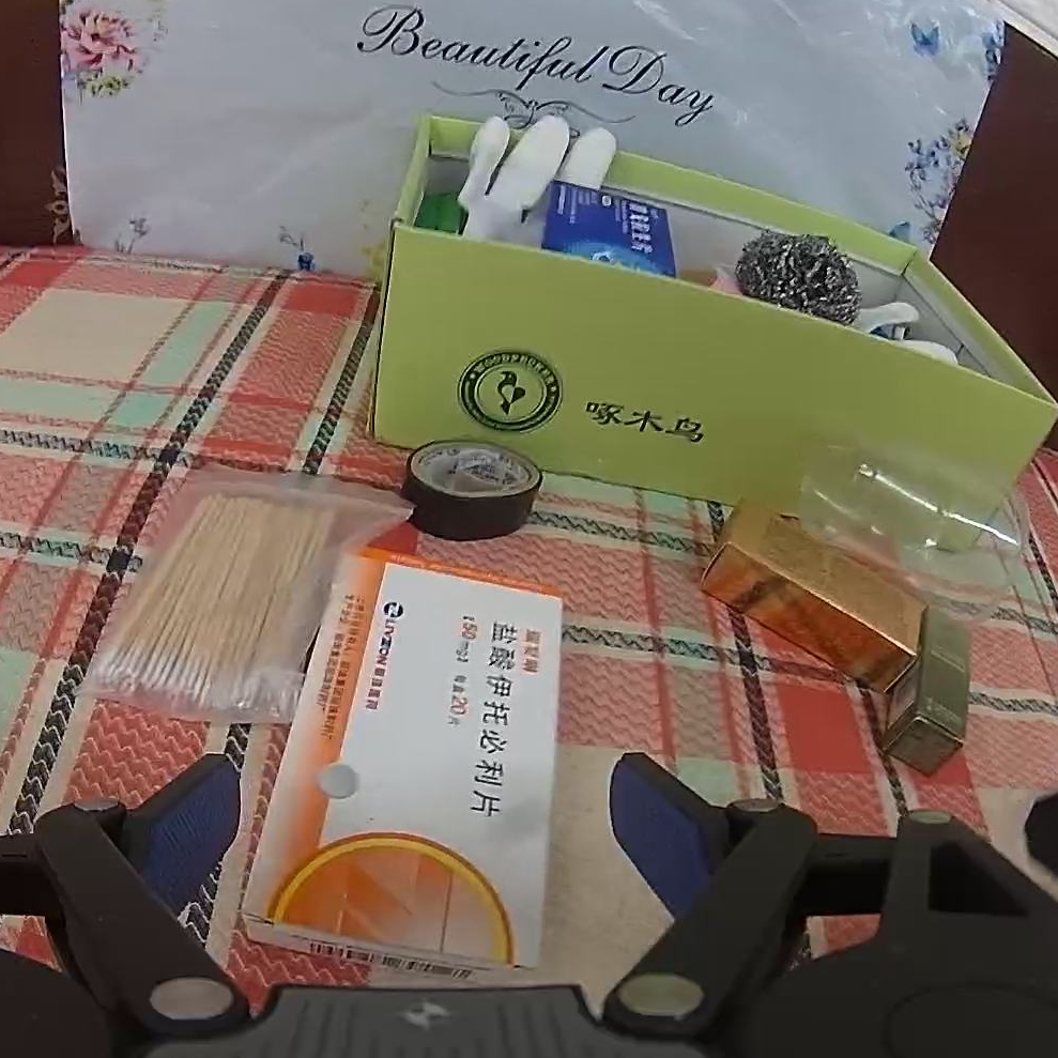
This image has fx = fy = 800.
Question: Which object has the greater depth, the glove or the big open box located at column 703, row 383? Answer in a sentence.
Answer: The glove is the farther one.

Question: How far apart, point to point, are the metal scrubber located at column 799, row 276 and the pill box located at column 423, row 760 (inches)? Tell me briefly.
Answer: Straight line: 9.7 in.

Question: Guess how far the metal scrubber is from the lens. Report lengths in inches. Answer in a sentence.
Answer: I'd say 11.1 in.

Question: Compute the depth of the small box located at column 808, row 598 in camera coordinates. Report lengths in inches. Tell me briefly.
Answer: Somewhere near 9.7 in.

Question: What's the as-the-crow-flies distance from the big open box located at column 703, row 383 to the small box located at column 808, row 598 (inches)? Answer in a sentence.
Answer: I'd say 3.3 in.

